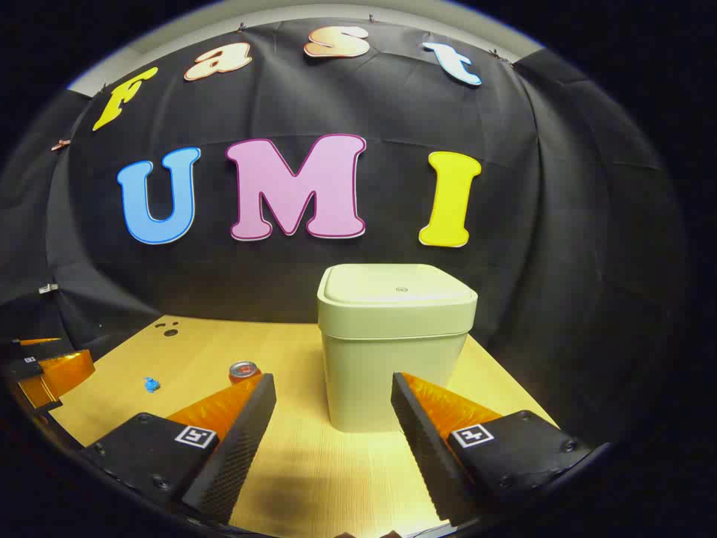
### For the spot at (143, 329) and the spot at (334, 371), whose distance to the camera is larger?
The spot at (143, 329), it's more distant.

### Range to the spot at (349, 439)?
I'd estimate 0.301 m.

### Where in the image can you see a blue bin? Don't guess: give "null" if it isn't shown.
null

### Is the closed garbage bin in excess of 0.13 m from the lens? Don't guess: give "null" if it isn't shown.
yes

